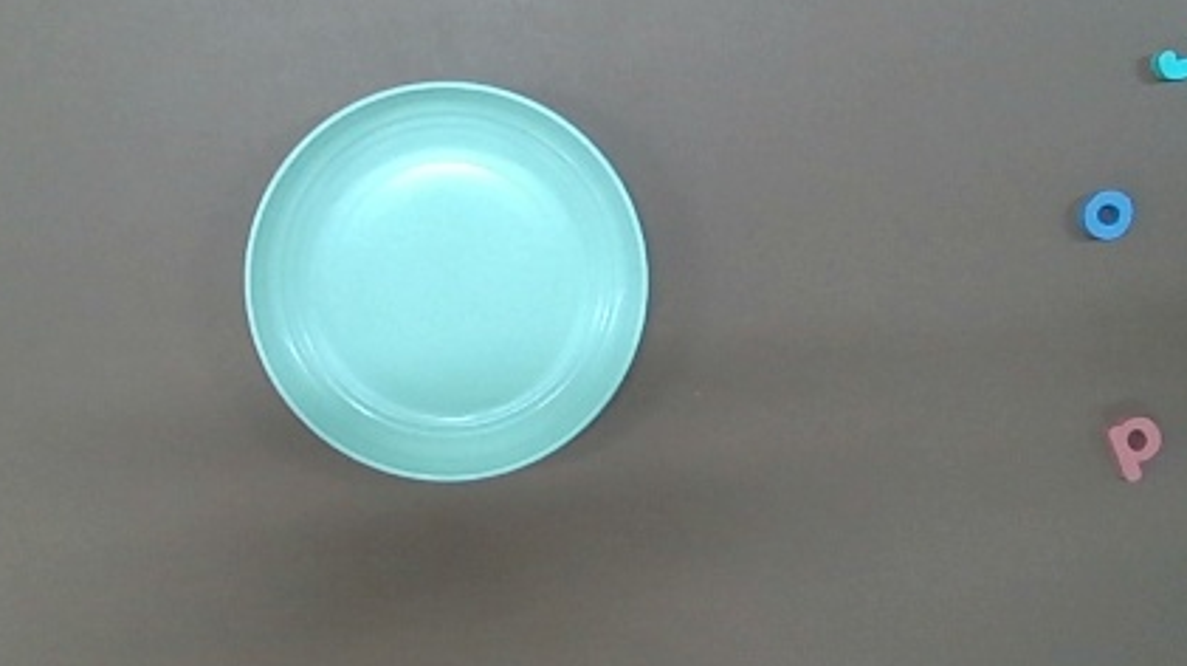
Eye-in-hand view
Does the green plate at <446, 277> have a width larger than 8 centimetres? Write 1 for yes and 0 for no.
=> 1
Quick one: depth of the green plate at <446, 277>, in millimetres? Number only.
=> 553
